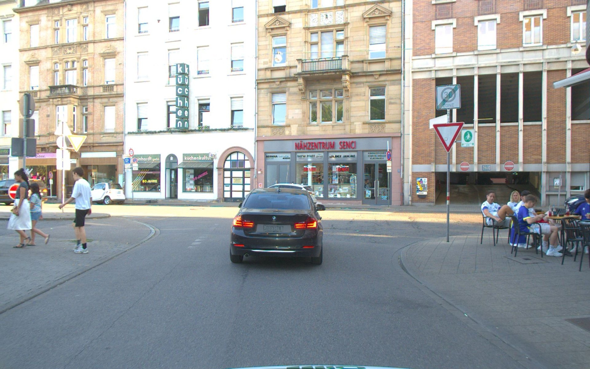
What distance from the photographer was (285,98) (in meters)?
36.1

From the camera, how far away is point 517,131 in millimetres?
30858

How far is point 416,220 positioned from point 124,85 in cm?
2953

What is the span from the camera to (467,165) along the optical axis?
3172 centimetres

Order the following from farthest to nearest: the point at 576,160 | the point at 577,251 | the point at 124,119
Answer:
the point at 124,119 → the point at 576,160 → the point at 577,251

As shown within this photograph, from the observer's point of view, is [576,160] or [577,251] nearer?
[577,251]

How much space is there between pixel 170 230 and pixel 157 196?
77.5 ft

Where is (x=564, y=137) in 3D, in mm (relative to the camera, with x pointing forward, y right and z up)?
(29985, 15969, 2546)

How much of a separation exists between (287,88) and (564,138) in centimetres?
1825

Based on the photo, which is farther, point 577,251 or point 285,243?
point 577,251

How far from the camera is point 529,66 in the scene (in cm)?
3051

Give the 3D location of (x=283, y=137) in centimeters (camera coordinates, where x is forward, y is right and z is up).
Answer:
(3565, -116, 302)

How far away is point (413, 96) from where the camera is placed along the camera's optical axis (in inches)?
1293

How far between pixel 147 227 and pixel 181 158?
21.1m

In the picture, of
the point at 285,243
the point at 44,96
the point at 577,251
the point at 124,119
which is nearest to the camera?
the point at 285,243

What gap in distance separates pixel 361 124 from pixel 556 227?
966 inches

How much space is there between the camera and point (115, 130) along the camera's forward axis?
41.0 meters

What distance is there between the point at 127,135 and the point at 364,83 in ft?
64.7

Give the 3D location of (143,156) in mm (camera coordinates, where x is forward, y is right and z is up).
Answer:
(39858, -12536, 1884)

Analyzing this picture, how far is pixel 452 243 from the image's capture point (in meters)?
12.4

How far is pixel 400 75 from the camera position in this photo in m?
33.1

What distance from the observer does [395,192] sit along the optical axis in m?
33.1
